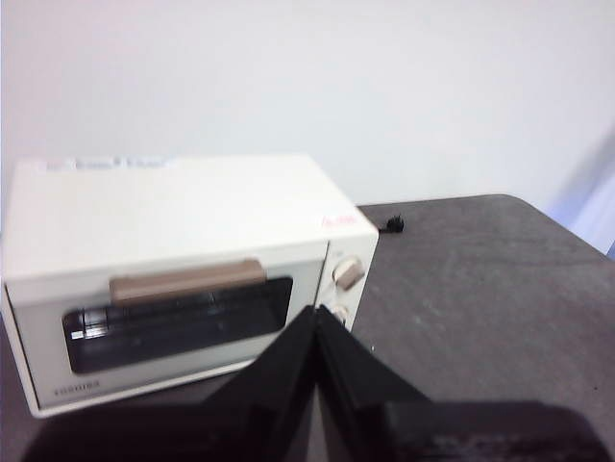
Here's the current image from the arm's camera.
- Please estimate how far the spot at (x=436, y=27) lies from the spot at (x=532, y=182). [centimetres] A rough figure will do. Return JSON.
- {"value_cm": 59}
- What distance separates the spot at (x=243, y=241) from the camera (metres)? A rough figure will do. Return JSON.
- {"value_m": 0.42}
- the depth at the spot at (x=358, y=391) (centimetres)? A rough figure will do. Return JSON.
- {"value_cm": 8}
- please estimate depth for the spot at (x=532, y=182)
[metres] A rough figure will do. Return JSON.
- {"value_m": 1.18}
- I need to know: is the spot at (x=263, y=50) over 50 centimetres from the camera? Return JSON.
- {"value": true}
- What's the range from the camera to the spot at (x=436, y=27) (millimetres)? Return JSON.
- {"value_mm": 795}
